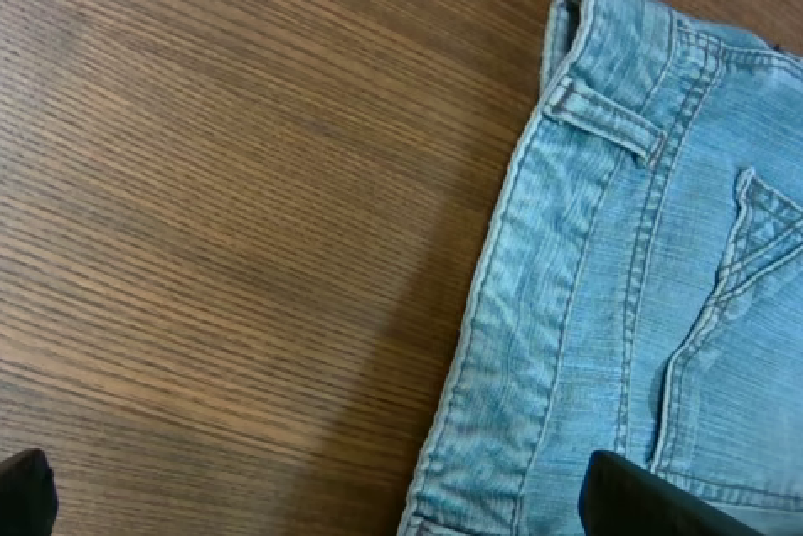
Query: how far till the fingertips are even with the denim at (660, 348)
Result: approximately 0.111 meters
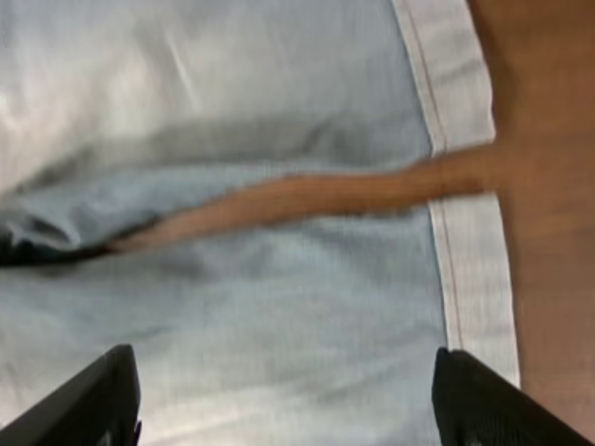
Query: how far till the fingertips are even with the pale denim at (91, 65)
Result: approximately 0.222 meters
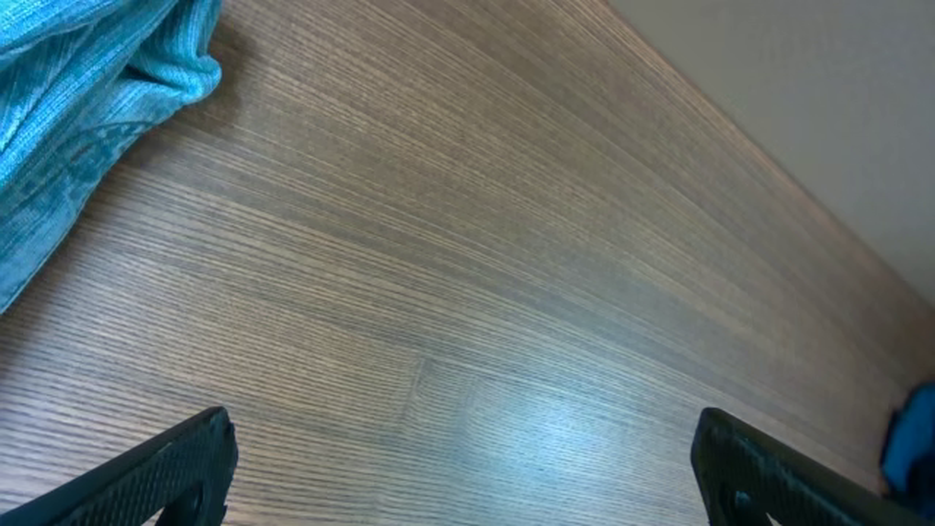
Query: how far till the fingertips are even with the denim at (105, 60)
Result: approximately 0.098 meters
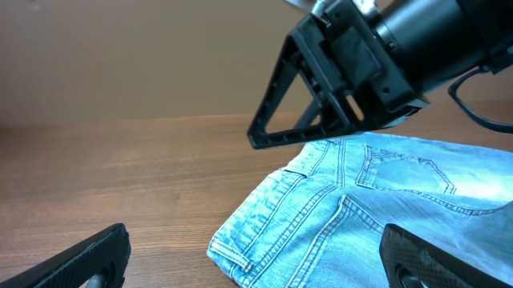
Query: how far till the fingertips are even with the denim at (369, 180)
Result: approximately 0.253 meters
